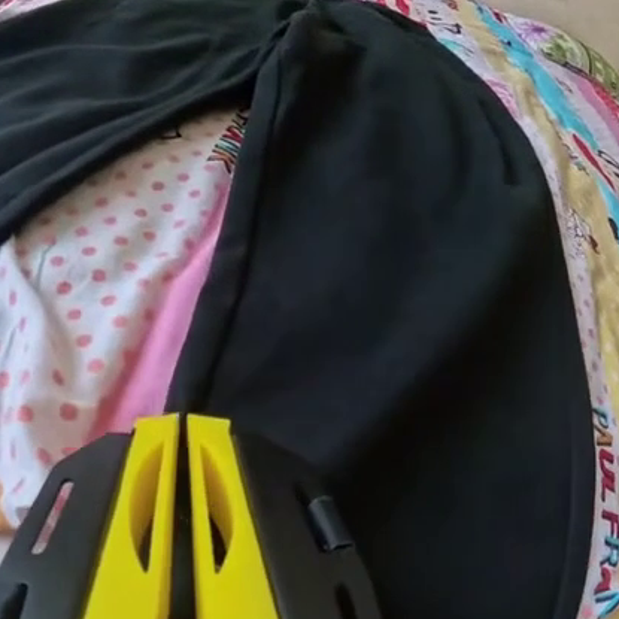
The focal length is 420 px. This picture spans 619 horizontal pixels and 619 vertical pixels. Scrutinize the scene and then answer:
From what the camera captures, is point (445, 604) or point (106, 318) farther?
point (106, 318)

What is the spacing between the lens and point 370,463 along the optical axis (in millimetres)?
175

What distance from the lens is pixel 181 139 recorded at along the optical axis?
300 millimetres

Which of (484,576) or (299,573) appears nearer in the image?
(299,573)

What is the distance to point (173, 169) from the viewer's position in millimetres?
280

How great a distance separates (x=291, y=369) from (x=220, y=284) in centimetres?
5.8

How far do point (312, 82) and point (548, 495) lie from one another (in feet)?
1.122

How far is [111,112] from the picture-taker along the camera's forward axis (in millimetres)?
289

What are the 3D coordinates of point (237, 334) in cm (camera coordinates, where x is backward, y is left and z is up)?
(-19.9, 3.4, -1.2)

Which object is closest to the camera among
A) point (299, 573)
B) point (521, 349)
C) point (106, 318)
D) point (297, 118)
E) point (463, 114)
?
point (299, 573)

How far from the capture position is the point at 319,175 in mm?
293

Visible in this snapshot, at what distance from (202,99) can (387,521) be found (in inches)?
12.71

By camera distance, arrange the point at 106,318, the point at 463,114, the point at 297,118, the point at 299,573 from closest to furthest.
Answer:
the point at 299,573 < the point at 106,318 < the point at 297,118 < the point at 463,114

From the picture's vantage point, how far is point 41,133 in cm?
25.0

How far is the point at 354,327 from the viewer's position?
8.56 inches

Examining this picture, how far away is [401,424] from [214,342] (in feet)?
0.310

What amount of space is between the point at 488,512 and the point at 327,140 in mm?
269

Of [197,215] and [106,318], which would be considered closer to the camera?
[106,318]

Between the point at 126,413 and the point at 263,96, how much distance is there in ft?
0.883

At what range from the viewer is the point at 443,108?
1.336 ft

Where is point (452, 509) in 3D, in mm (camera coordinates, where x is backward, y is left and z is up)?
(-176, -70, -84)

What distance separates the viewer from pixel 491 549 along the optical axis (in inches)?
6.66

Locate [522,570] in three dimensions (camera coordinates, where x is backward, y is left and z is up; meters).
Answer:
(-0.166, -0.111, -0.110)
